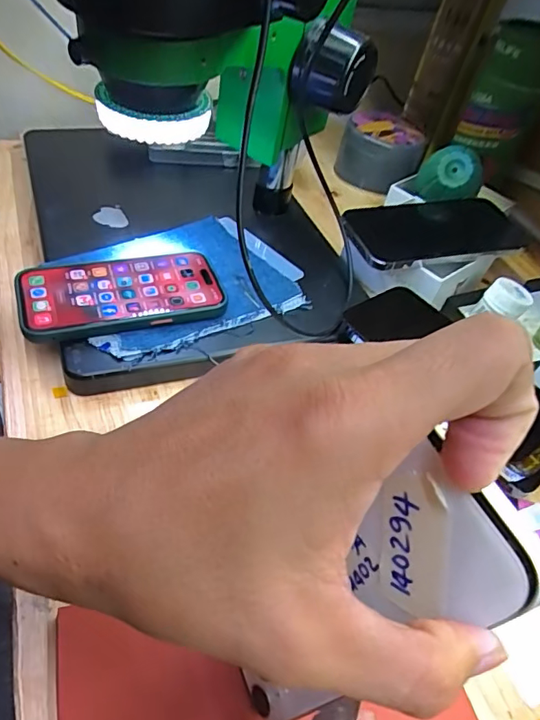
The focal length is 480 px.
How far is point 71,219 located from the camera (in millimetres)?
430

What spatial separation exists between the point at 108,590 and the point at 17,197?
47.4 centimetres

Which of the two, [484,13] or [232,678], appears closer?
[232,678]

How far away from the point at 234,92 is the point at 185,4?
15.4 cm

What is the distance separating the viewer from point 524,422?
4.87 inches

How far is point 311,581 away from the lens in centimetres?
10.8

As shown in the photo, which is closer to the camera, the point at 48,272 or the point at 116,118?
the point at 116,118

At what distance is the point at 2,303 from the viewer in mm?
373

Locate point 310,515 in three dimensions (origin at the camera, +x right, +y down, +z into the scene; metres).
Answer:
(0.008, 0.036, 0.105)

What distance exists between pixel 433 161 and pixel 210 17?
281mm

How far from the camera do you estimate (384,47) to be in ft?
2.120

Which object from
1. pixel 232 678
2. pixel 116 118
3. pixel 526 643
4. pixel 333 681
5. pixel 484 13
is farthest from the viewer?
pixel 484 13

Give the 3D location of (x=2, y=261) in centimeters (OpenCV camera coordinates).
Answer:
(-23.8, -8.3, 41.3)

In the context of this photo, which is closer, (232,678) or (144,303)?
(232,678)

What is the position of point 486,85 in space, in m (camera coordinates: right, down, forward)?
(0.203, -0.257, 0.523)

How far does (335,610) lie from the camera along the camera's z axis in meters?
0.107

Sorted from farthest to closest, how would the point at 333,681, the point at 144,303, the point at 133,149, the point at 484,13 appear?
the point at 484,13
the point at 133,149
the point at 144,303
the point at 333,681

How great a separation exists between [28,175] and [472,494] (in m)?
0.532

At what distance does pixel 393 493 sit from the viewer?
0.148m

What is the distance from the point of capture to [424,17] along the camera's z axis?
2.075 ft

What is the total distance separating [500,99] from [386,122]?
11.5cm

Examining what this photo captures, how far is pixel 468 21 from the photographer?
1.836 feet

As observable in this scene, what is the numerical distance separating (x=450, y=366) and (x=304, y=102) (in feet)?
1.061
